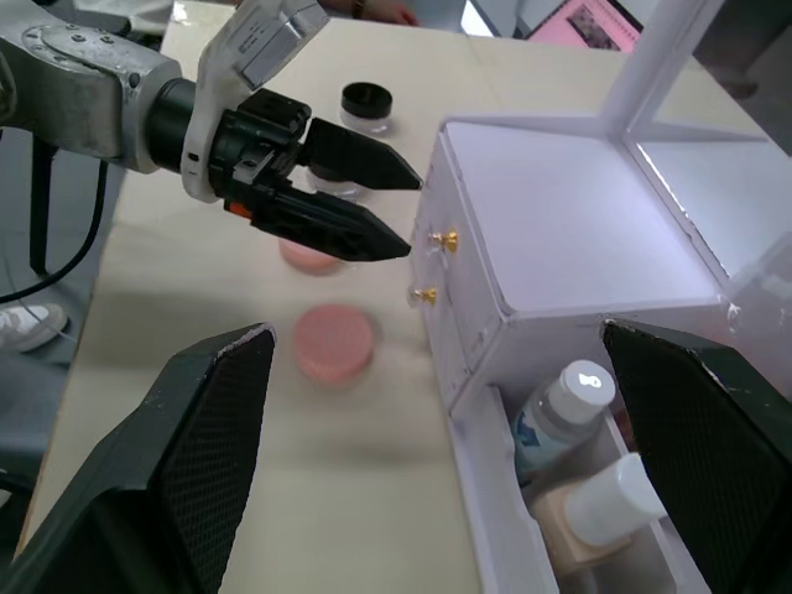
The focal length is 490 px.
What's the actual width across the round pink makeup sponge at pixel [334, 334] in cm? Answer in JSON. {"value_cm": 5.3}
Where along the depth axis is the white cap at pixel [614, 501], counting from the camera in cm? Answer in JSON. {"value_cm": 18.7}
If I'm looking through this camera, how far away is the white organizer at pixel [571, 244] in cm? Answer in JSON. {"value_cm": 25.9}
